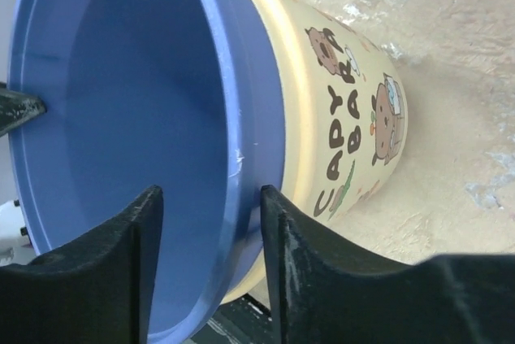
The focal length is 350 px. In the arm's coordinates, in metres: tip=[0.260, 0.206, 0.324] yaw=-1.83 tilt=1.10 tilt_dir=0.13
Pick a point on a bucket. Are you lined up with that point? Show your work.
Bucket: pixel (185, 67)
Spot straight below the gripper: (379, 184)
Offset right in the image ≈ -0.099 m
Offset up in the image ≈ 0.098 m
Image right, in the arm's axes = (cos(yaw), sin(yaw)) = (cos(-1.83), sin(-1.83)) = (-0.256, -0.967)
Image up, in the arm's axes = (-sin(yaw), cos(yaw)) = (0.967, -0.256)
Move = offset right × image right + offset up × image up = -0.099 × (-0.256, -0.967) + 0.098 × (0.967, -0.256) = (0.120, 0.071) m
Target = tip + move = (0.260, 0.206) + (0.120, 0.071) = (0.380, 0.277) m
Length of the move = √(0.120² + 0.071²) = 0.139 m
Lined up (within 0.02 m)? 0.139 ≥ 0.02, so no
